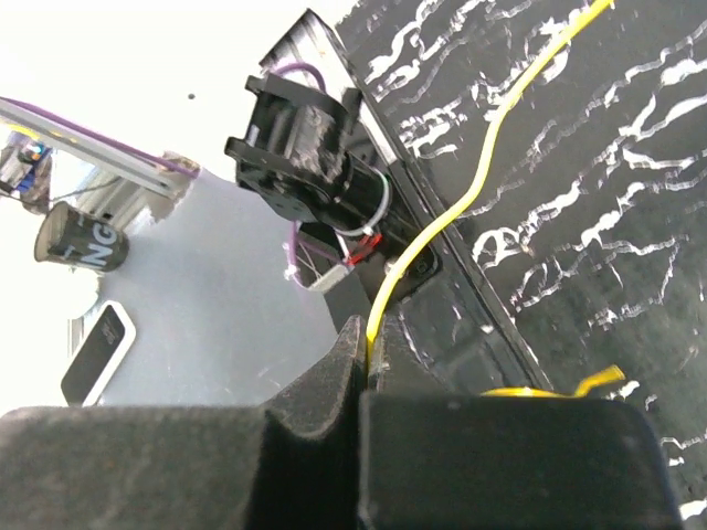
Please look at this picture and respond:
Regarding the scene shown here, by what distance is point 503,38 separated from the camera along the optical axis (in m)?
0.403

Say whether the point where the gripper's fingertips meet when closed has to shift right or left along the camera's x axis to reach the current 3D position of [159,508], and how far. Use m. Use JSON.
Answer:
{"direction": "left", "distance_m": 0.018}

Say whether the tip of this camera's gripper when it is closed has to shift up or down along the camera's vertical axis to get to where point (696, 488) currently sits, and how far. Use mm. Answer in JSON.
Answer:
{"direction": "down", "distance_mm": 97}

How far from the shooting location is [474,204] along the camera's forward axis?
1.214 feet

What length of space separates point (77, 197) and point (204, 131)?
66.7cm

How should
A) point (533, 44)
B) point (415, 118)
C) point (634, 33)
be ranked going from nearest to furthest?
point (634, 33) < point (533, 44) < point (415, 118)

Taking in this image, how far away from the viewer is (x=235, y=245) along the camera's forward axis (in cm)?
56.3

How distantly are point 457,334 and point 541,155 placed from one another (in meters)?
0.147

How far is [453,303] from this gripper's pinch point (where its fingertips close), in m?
0.221

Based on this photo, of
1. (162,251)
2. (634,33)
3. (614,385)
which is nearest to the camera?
(614,385)

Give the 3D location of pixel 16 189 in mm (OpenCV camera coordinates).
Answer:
(-710, -160, 1077)

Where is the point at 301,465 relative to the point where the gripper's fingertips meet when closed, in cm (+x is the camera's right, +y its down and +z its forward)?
(-1.2, 0.1, -10.2)

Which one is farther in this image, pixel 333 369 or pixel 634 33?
pixel 634 33

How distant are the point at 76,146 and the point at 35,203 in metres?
0.578

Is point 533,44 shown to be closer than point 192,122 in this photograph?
No

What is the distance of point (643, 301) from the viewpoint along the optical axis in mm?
272

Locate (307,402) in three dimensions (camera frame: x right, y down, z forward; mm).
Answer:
(-7, 23, 79)

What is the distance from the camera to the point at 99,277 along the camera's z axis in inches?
29.68

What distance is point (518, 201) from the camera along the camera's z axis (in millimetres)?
347

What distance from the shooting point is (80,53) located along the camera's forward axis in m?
0.304

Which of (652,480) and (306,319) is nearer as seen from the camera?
(652,480)

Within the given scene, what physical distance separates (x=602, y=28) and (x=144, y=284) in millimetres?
604

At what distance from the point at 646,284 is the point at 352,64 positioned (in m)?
0.385

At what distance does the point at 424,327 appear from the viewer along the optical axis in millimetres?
369

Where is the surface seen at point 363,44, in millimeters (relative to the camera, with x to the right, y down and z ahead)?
(13, -240, 525)

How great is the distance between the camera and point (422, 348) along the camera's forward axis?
1.195 ft

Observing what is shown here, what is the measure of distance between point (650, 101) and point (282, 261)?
1.155ft
